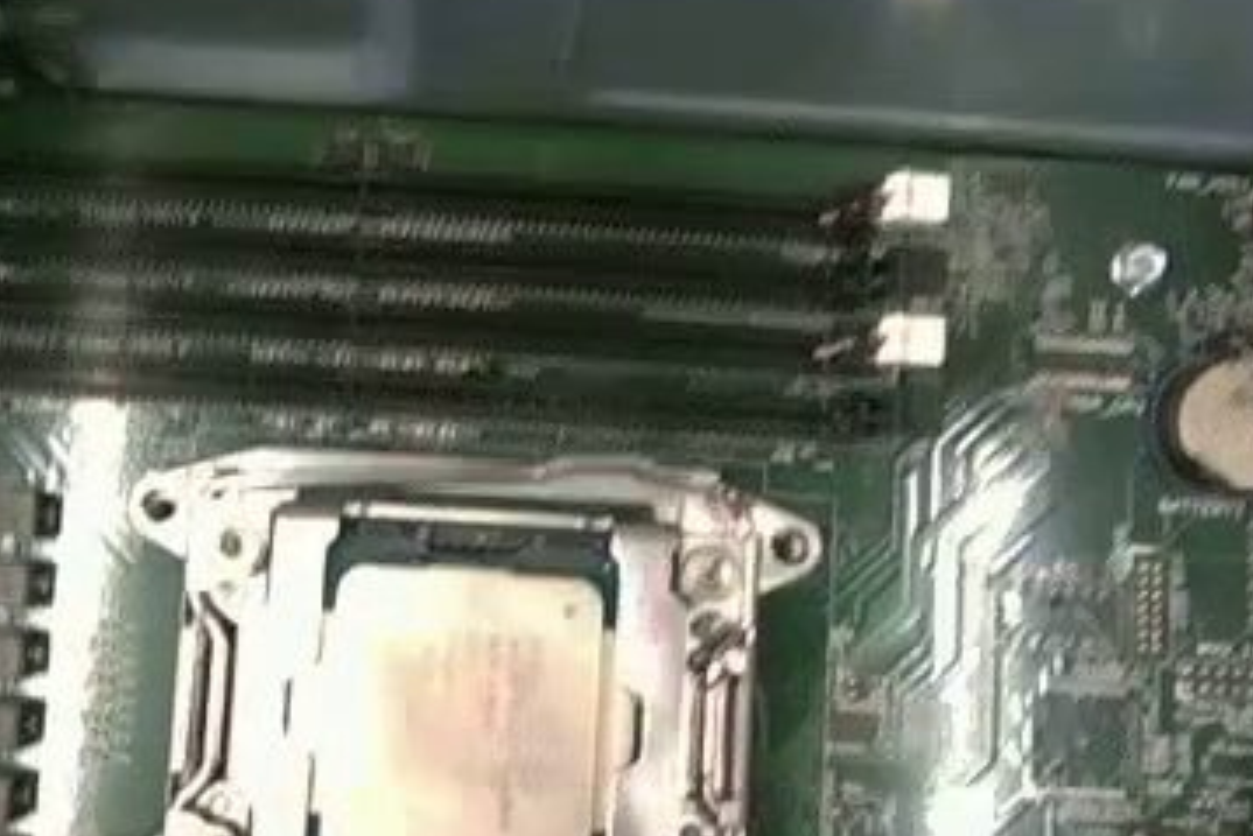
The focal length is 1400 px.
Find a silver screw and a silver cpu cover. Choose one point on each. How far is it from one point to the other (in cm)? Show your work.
Silver screw: pixel (1135, 267), depth ≈ 21.0 cm
Silver cpu cover: pixel (467, 669), depth ≈ 19.7 cm
Difference in the image plane ≈ 11.7 cm
Depth difference = 21.0 - 19.7 = 1.3 cm
Straight-line distance = sqrt(difference in the image plane^2 + depth difference^2) = sqrt(11.7^2 + 1.3^2) = 11.8 cm
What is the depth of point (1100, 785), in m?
0.204
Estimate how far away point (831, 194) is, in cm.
21.0
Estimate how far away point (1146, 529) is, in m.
0.208
